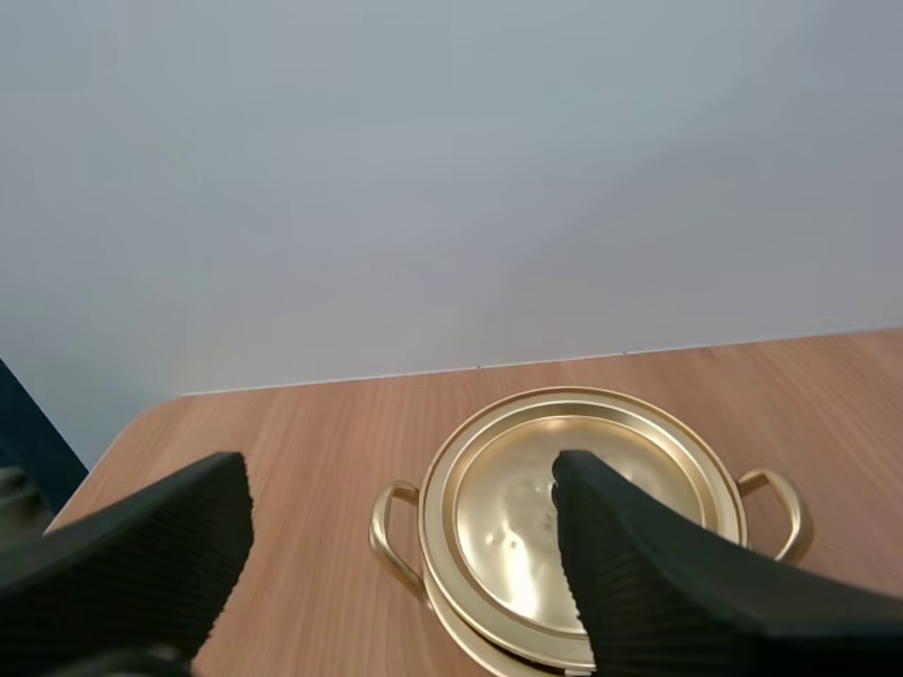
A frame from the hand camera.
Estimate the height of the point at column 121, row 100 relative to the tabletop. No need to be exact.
27 cm
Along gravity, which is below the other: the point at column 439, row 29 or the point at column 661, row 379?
the point at column 661, row 379
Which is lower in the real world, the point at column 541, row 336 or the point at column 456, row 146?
the point at column 541, row 336
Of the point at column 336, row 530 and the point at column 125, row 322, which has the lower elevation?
the point at column 336, row 530
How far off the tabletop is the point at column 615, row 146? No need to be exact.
20 cm
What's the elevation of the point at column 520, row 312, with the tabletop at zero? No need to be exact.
6 cm
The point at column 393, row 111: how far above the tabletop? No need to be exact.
24 cm
